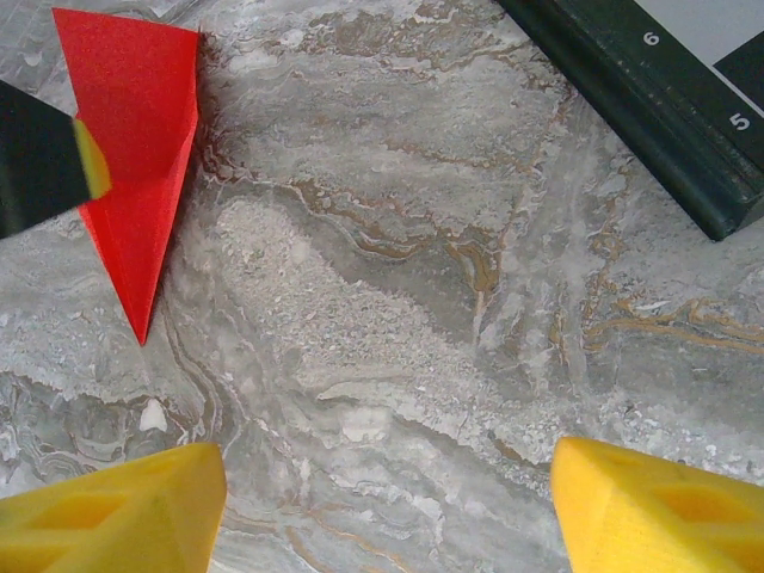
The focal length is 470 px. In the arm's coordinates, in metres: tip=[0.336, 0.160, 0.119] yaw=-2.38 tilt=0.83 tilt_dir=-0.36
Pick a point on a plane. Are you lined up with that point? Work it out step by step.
Plane: at (133, 156)
Spot straight below the gripper: (501, 441)
Offset right in the image ≈ -0.198 m
Offset up in the image ≈ 0.166 m
Image right, in the arm's axes = (cos(yaw), sin(yaw)) = (cos(-2.38), sin(-2.38)) = (-0.724, -0.690)
Image up, in the arm's axes = (-sin(yaw), cos(yaw)) = (0.690, -0.724)
Move = offset right × image right + offset up × image up = -0.198 × (-0.724, -0.690) + 0.166 × (0.690, -0.724) = (0.258, 0.016) m
Goal = tip + move = (0.336, 0.160) + (0.258, 0.016) = (0.594, 0.176) m
Length of the move = √(0.258² + 0.016²) = 0.258 m
Lined up (within 0.02 m)? 0.258 ≥ 0.02, so no
